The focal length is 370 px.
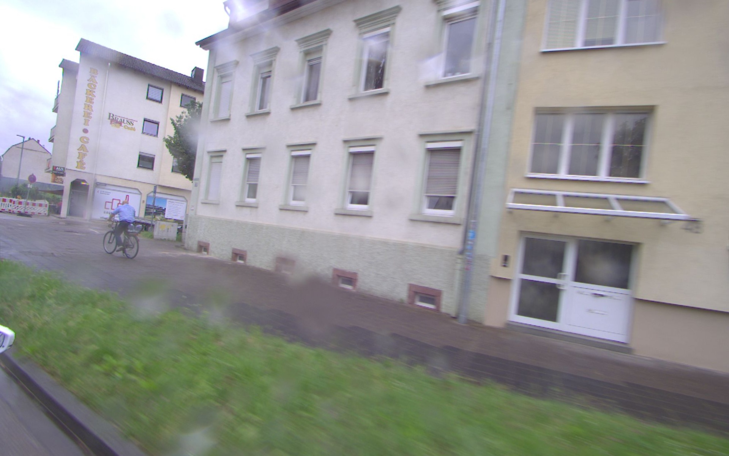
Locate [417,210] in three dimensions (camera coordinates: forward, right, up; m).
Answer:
(9.68, 1.33, 0.68)

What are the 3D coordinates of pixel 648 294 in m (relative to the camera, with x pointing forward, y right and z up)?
(7.20, 5.43, -1.04)

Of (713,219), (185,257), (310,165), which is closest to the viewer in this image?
(713,219)

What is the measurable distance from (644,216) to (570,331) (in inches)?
106

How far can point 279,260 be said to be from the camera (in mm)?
12706

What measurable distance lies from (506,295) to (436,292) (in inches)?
64.6

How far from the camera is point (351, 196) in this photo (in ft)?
37.2

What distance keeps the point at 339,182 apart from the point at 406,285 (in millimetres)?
3796

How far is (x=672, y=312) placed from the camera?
7.13 meters

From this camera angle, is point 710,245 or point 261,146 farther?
point 261,146

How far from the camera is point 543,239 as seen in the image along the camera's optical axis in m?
8.11

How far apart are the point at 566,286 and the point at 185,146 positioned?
843 inches

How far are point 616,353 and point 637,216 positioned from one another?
2620 millimetres

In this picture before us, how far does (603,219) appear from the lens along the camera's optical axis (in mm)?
7521

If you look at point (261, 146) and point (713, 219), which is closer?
point (713, 219)

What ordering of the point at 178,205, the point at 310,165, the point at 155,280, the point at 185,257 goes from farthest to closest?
the point at 178,205, the point at 185,257, the point at 310,165, the point at 155,280

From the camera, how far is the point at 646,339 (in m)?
7.23

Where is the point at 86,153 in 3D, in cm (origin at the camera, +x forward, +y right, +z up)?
(2908, -2170, 630)

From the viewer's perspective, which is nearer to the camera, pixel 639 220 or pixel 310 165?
pixel 639 220

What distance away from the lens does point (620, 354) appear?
718cm

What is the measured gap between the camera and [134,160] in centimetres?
3106

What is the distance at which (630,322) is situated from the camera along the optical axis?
24.4 ft

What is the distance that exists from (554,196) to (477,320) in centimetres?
306
